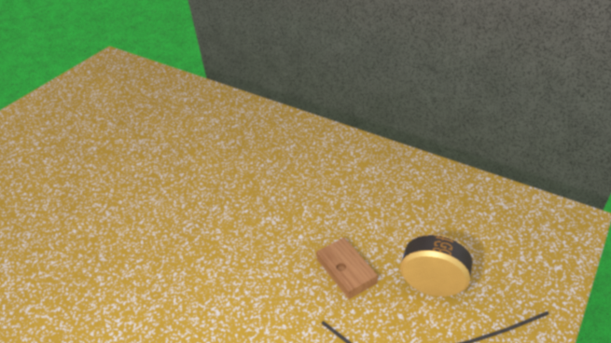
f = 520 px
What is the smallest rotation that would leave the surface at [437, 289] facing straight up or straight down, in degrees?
about 90 degrees
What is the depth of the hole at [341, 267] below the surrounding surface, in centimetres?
about 0.7 cm
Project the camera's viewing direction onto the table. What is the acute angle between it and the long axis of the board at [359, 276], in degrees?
about 27 degrees
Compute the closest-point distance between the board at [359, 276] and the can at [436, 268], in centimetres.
about 3.2 cm
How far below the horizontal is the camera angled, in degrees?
about 42 degrees
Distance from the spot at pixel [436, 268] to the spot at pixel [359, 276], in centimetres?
about 10.2 cm
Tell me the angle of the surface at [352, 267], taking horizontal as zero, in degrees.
about 0 degrees
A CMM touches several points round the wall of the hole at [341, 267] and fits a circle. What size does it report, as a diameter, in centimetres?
about 1.3 cm
